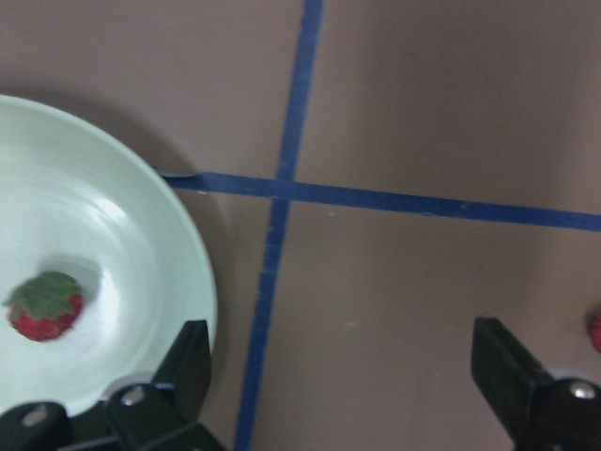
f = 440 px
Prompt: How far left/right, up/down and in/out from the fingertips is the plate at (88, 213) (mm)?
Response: left by 118, then up by 32, then forward by 56

